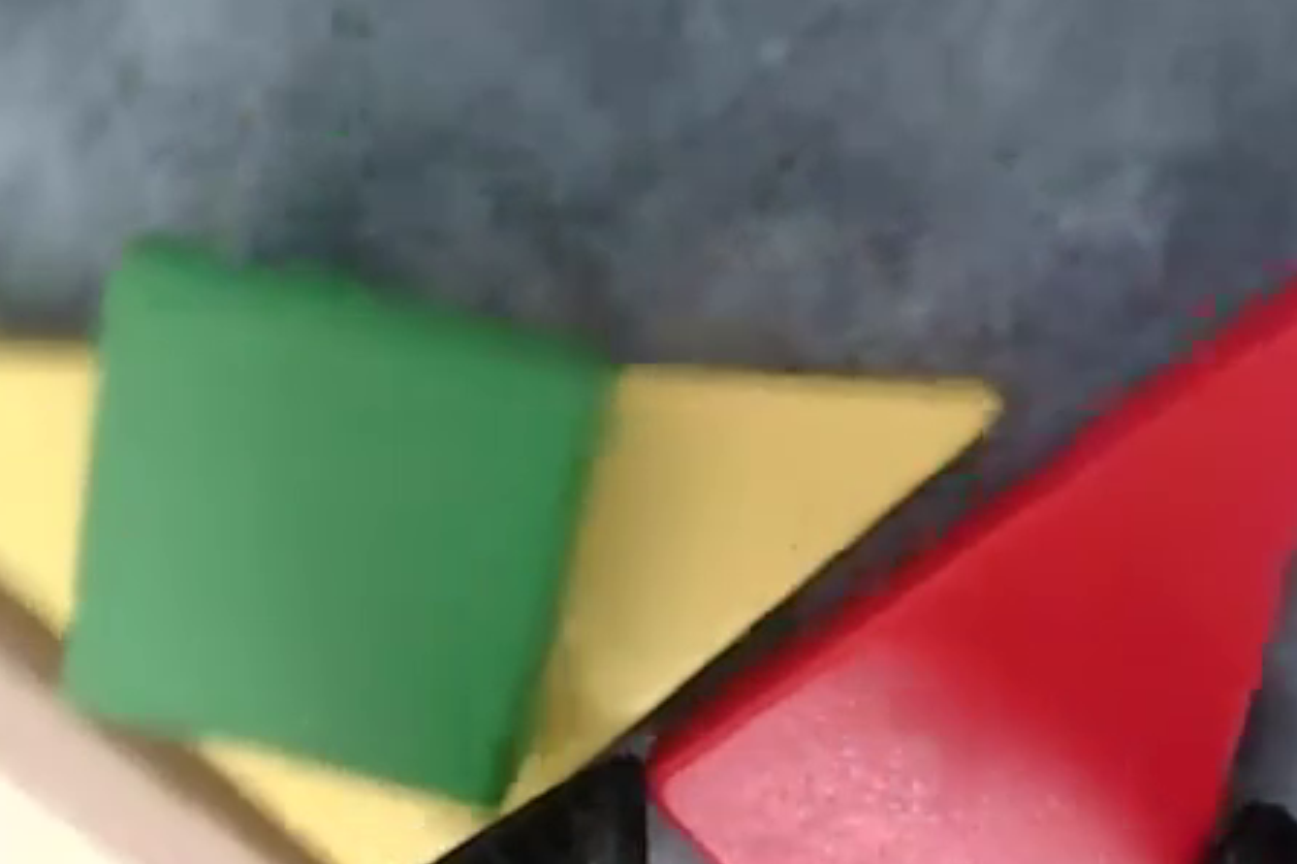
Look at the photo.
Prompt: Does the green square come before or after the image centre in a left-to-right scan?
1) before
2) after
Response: 1

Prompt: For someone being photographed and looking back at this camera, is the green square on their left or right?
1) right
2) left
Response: 1

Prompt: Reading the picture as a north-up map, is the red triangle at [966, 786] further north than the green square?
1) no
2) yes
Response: 1

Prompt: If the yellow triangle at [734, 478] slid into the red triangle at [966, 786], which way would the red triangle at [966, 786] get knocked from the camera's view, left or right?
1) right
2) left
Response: 1

